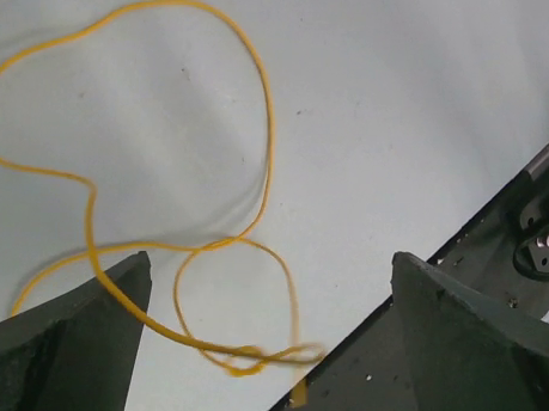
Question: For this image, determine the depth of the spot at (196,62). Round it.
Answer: Looks like 22cm.

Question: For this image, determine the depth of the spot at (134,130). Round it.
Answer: Looks like 21cm.

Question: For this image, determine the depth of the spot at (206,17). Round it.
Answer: Looks like 22cm.

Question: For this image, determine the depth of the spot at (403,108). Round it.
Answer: Looks like 28cm.

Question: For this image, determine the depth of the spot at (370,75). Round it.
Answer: Looks like 26cm.

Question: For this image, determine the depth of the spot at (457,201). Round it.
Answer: Looks like 31cm.

